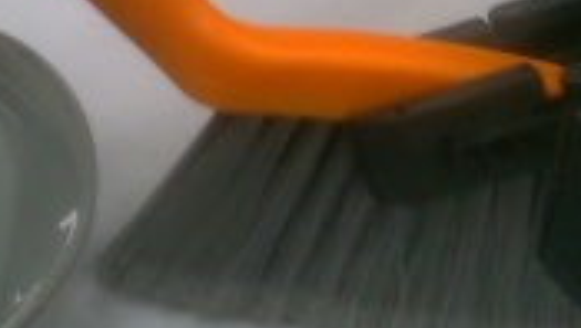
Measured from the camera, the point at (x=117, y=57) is 27.0 cm away.
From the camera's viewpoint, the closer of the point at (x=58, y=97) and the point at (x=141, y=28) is the point at (x=141, y=28).
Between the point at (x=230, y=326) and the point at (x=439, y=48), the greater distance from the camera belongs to the point at (x=230, y=326).
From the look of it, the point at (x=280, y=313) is 19.9 cm from the camera.
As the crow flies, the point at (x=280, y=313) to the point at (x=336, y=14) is 16.9 cm.
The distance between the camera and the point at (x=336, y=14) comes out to 32.9 cm.
